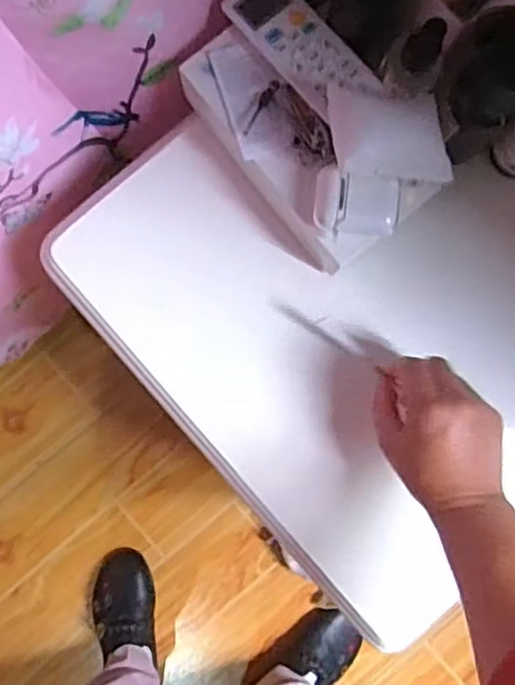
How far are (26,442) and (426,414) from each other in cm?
73.8

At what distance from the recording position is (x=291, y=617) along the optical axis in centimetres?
101.3

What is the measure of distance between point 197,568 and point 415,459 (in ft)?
2.176

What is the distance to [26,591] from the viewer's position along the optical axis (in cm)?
100.8

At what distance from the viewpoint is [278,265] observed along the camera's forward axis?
0.544m

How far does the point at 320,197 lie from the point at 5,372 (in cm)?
70.9

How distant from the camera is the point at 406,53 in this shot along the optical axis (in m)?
0.428

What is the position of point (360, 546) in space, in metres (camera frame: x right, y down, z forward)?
(0.083, 0.165, 0.528)

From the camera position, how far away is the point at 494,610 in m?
0.384

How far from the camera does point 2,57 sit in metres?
0.388

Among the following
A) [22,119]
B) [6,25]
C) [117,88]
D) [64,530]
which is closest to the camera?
[6,25]

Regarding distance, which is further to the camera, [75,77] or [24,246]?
[24,246]

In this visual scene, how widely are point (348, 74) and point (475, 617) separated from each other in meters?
0.362

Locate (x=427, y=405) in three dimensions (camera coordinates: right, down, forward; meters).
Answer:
(0.116, 0.043, 0.446)

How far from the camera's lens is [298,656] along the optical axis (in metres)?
0.971

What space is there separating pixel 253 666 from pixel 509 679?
0.754m

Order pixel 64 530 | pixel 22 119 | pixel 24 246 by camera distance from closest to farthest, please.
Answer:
pixel 22 119, pixel 24 246, pixel 64 530

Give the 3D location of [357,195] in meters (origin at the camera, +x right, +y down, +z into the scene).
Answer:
(0.068, -0.099, 0.447)

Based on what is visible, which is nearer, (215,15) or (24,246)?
(215,15)

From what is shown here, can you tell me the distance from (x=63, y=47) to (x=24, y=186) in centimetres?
12.8

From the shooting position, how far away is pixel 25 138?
46.6 centimetres

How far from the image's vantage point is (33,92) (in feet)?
1.442

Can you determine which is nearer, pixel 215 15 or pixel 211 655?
pixel 215 15
